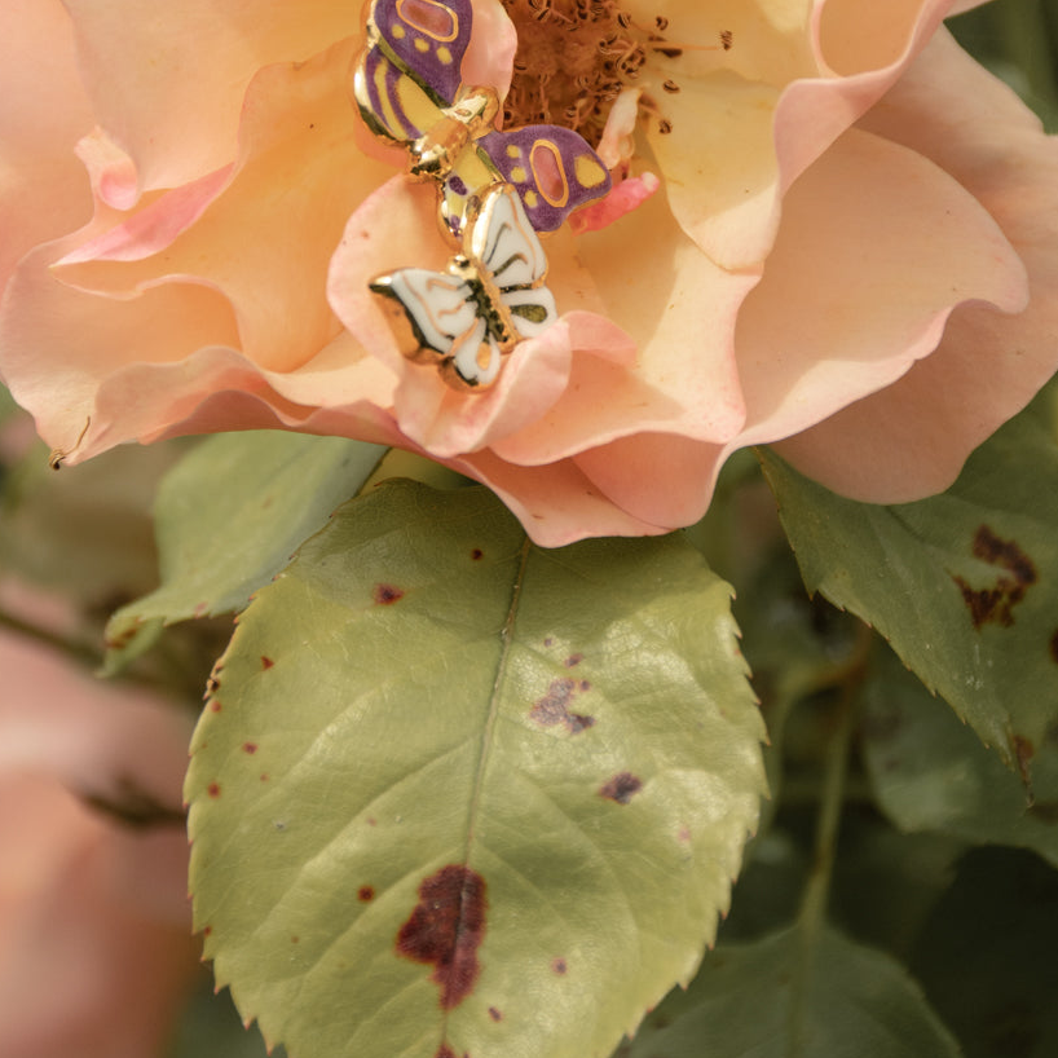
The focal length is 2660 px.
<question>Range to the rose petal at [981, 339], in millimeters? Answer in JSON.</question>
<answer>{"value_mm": 187}</answer>
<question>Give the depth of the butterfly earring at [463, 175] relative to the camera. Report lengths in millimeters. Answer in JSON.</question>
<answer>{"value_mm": 192}</answer>
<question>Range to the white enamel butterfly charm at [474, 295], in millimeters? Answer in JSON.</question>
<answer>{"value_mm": 185}</answer>
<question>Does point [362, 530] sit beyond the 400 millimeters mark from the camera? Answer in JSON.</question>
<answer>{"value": false}</answer>
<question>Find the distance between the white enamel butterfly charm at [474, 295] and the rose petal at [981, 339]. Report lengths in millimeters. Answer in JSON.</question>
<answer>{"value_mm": 36}</answer>
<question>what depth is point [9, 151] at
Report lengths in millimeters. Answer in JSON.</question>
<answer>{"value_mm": 192}</answer>
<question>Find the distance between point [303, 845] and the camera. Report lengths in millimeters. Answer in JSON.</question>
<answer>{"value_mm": 183}</answer>
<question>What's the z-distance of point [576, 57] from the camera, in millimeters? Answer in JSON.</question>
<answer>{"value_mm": 213}</answer>
